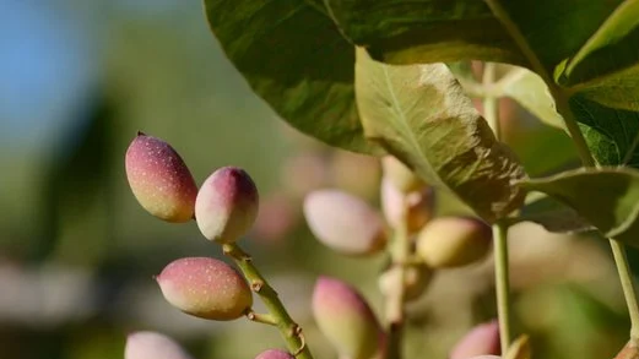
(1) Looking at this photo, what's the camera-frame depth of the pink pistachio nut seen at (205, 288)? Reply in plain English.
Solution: The pink pistachio nut seen at (205, 288) appears at a camera distance of 390 mm.
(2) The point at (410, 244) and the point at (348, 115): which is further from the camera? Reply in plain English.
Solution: Of the point at (410, 244) and the point at (348, 115), the one farther from the camera is the point at (410, 244).
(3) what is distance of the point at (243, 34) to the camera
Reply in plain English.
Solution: From where the picture was taken, the point at (243, 34) is about 396 mm away.
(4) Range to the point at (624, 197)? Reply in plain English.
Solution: Measured from the camera, the point at (624, 197) is 333 mm away.
